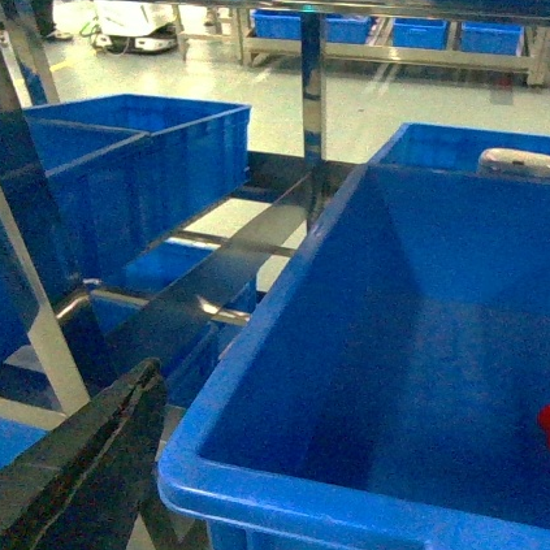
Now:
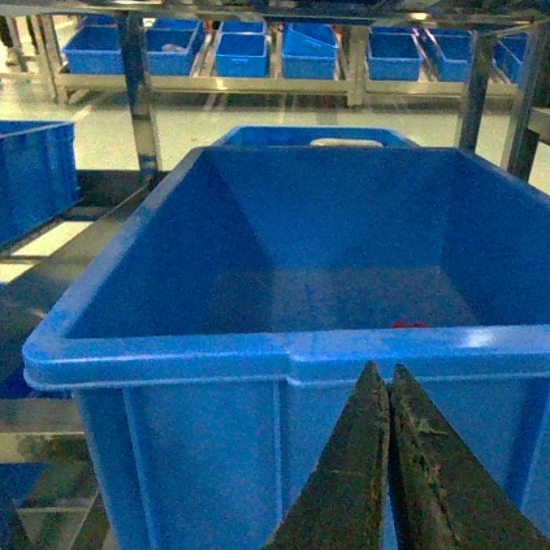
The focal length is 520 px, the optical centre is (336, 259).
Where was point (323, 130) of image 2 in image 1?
[496, 135]
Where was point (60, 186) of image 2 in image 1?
[231, 167]
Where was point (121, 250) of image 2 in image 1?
[269, 320]
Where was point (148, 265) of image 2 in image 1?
[295, 326]
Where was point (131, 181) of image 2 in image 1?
[296, 167]
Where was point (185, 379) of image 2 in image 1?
[309, 537]
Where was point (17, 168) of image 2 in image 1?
[196, 153]
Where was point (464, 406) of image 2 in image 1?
out of view
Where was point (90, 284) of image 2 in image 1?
[233, 371]
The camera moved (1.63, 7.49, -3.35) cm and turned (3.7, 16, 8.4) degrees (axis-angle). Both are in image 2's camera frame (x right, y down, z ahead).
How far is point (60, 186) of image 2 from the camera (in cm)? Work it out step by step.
Same point in image 1: (231, 167)
Lens distortion: small
Corrected for the turn = (231, 167) rotated by (-3.7, -16, -8.4) degrees = (57, 223)
Shift in y = 223 - 186 = 37 px
Pixels from centre = 223 - 259 = -36 px
Depth = (focal length * move down - pixels from centre * move ahead) / shift = (520 * 7.49 - (-36) * (-3.35)) / 37 = (3894.8 - 120.6) / 37 = 3774.2 / 37 = 102.0 cm
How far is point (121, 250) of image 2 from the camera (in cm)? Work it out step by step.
Same point in image 1: (269, 320)
Lens distortion: small
Corrected for the turn = (269, 320) rotated by (-3.7, -16, -8.4) degrees = (124, 382)
Shift in y = 382 - 250 = 132 px
Pixels from centre = 382 - 259 = 123 px
Depth = (focal length * move down - pixels from centre * move ahead) / shift = (520 * 7.49 - 123 * (-3.35)) / 132 = (3894.8 - (-412.05)) / 132 = 4306.85 / 132 = 32.6 cm
